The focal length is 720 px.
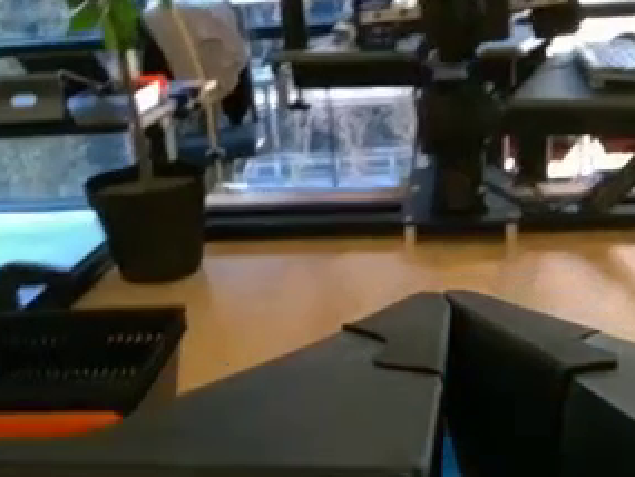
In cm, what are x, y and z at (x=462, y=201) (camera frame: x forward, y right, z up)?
(77.8, 15.9, 4.1)

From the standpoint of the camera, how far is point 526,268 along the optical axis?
692 mm

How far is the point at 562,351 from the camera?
70mm

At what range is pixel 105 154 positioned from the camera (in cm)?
356.9

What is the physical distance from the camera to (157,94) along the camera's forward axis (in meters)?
2.34

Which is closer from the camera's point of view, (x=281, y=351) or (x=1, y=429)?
(x=1, y=429)

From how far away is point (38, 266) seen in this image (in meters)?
0.71

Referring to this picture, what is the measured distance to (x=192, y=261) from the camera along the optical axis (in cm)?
75.7

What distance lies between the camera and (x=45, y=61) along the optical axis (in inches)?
82.29

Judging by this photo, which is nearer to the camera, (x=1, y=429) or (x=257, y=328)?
(x=1, y=429)

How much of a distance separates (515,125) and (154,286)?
65.6cm

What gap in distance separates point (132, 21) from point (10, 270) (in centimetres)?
26.6

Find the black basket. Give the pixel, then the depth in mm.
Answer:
[41,362], 544 mm

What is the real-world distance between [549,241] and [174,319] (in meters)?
0.43

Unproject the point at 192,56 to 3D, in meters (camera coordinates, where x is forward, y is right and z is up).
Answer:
(2.854, -0.485, 0.716)

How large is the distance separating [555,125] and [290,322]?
0.66 metres

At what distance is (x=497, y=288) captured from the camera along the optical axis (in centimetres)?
65.7

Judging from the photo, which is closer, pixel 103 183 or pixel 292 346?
pixel 292 346
